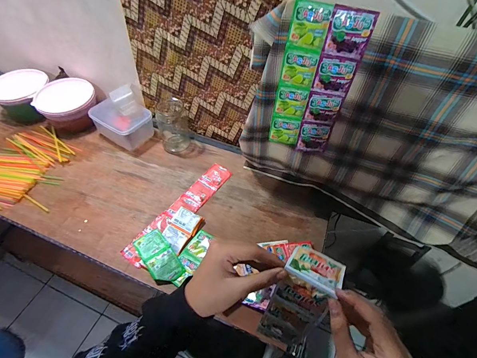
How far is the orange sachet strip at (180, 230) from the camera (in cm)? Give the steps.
Opposite edges: (200, 216), (173, 251)
True span ≈ 11.9 cm
Span in pixels = √((200 - 173)² + (251 - 216)²) = 44 px
Focal length ≈ 280 px
Depth = focal length × true span / span in pixels = 280 × 11.9 / 44 = 75.7 cm
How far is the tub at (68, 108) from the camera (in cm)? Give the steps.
Opposite edges: (30, 103), (96, 103)
True span ≈ 23.5 cm
Span in pixels = 96 - 30 = 66 px
Depth = focal length × true span / span in pixels = 280 × 23.5 / 66 = 99.7 cm
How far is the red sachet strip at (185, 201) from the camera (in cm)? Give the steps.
Opposite edges: (224, 168), (129, 263)
True span ≈ 38.8 cm
Span in pixels = √((224 - 129)² + (263 - 168)²) = 134 px
Depth = focal length × true span / span in pixels = 280 × 38.8 / 134 = 81.1 cm
